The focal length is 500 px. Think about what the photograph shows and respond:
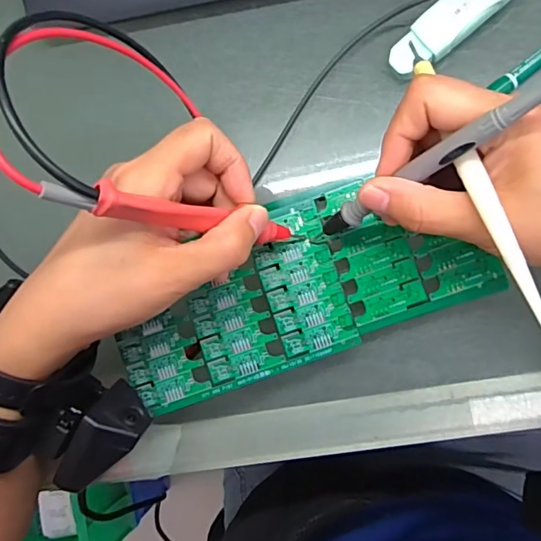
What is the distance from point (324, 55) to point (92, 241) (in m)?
0.187

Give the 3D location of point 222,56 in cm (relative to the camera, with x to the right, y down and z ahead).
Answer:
(-3.1, -13.8, 32.1)

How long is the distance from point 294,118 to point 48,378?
0.199 meters

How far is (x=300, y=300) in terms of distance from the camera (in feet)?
0.918

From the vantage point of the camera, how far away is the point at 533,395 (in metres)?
0.284

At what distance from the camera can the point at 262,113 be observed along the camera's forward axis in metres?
0.310

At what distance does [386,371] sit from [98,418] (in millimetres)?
160

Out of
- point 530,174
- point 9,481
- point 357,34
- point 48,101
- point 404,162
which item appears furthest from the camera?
point 48,101

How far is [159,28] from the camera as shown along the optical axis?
1.067 feet

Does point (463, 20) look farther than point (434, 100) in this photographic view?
Yes

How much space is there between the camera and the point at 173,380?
0.277 metres

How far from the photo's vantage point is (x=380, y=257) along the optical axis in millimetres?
279

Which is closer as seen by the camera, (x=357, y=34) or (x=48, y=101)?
(x=357, y=34)

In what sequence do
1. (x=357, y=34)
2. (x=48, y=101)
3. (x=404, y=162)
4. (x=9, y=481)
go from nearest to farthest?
(x=404, y=162), (x=9, y=481), (x=357, y=34), (x=48, y=101)

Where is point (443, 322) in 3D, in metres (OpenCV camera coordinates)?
(0.101, 0.031, 0.286)

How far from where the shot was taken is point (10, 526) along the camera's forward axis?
29.1cm

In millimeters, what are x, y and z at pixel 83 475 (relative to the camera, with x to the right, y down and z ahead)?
(-103, 113, 277)

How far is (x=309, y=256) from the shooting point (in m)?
0.283

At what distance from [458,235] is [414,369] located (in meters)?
0.104

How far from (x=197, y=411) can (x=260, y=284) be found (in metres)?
0.097

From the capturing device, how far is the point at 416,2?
0.288 metres

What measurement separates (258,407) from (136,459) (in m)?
0.085

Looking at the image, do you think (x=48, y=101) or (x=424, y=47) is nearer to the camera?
(x=424, y=47)
